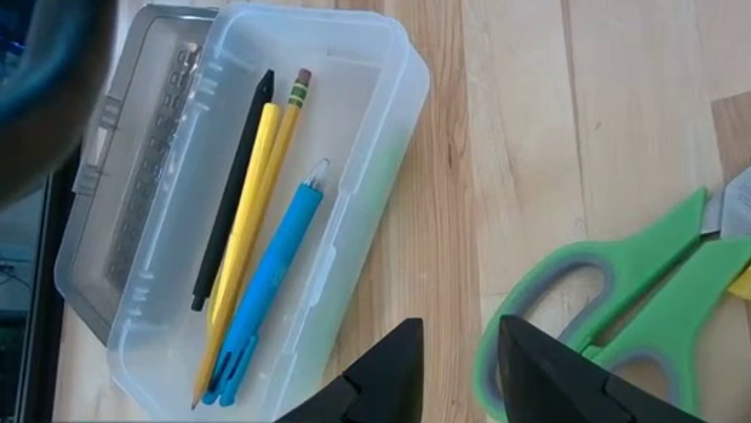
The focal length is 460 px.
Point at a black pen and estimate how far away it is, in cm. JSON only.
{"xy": [220, 233], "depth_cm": 26.6}
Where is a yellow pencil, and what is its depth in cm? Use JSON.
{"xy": [254, 199], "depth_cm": 25.1}
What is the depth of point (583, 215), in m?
0.168
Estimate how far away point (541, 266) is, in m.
0.168
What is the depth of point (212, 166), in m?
0.266
